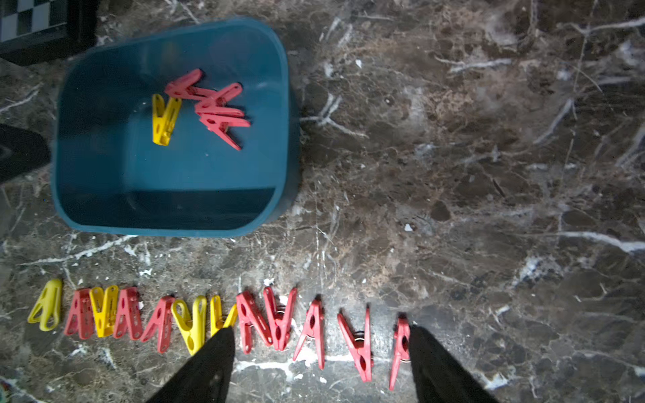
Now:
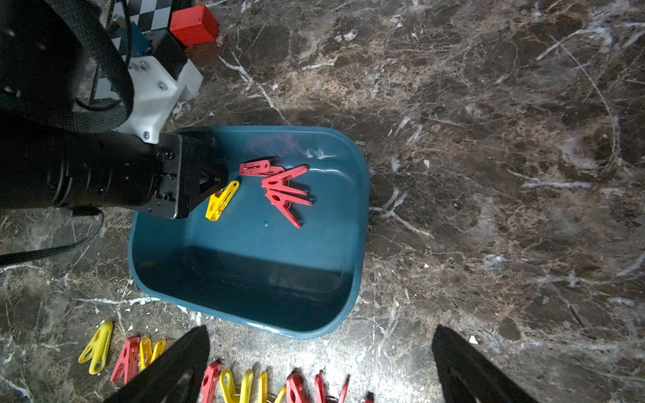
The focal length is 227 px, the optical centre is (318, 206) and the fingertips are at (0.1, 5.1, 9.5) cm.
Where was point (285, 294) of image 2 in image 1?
[229, 217]
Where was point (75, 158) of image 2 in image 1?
out of view
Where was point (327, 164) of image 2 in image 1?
[259, 77]
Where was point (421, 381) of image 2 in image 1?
[363, 274]
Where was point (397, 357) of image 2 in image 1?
[340, 257]
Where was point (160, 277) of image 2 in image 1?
[92, 213]
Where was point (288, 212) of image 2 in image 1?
[226, 136]
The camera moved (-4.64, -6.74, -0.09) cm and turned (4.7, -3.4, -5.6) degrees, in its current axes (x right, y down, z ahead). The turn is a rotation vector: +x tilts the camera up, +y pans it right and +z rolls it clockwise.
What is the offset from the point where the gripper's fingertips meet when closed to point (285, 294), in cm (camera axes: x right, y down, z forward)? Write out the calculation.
Match in image 1: (229, 217)
Lens distortion: small, but non-square pixels can throw off triangulation
Depth by eye ≈ 24.6 cm
Right of the camera ≈ -3.6 cm
Down from the camera ≈ 8.8 cm
From the fingertips = (right, down, depth) − fingertips = (-3.6, 8.8, 24.6) − (0.1, 5.1, 9.5) = (-3.7, 3.7, 15.1) cm
If I closed now, would that point be between the fingertips? no
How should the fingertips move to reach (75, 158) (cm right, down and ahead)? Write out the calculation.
Match in image 1: out of view, so can't triangulate
Depth by eye ≈ 14.2 cm
Right of the camera = (x − centre x) × depth ÷ focal length = (75 − 318) × 14.2 ÷ 227 = -15.2 cm
Down from the camera = (y − centre y) × depth ÷ focal length = (158 − 206) × 14.2 ÷ 227 = -3.0 cm
From the fingertips = (right, down, depth) − fingertips = (-15.2, -3.0, 14.2) − (0.1, 5.1, 9.5) = (-15.3, -8.1, 4.7) cm
If I closed now, would that point be between the fingertips? no
